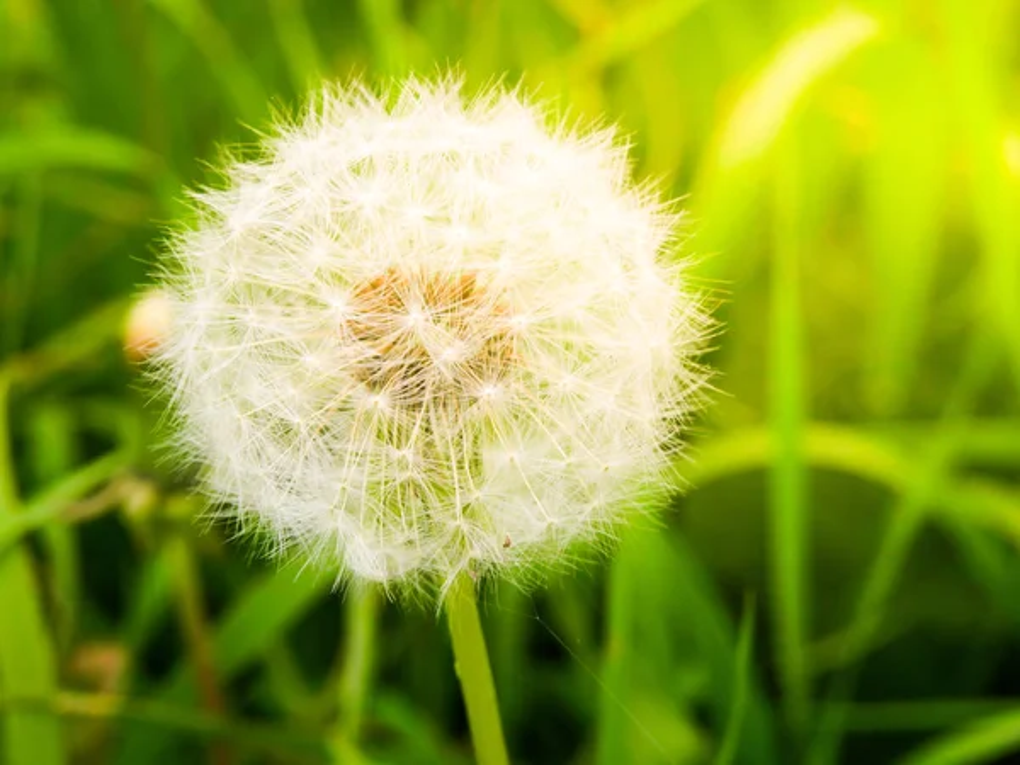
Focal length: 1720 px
From the viewpoint of this photo, the seed head center at (x=429, y=335) is 0.136 m away.
The camera's distance to the surface at (x=549, y=226) comes out to 0.147 m.
From the lens, the spherical seed ball at (x=432, y=335) is about 0.136 m away.
The range from the camera to the surface at (x=162, y=531) is 0.182 m.
The surface at (x=645, y=213) appears at a camera distance of 0.152 m.
Looking through the camera, the surface at (x=260, y=519) is about 0.135 m away.
A straight line from the surface at (x=645, y=213) to the surface at (x=162, y=531) would be 0.065 m long.
